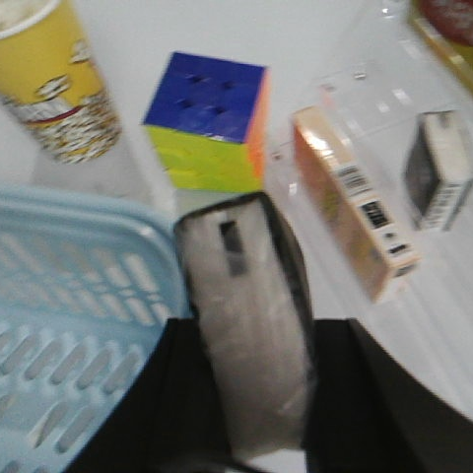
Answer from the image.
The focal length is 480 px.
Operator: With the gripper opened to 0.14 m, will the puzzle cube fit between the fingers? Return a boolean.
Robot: True
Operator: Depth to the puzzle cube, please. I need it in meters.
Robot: In this image, the depth of the puzzle cube is roughly 0.399 m.
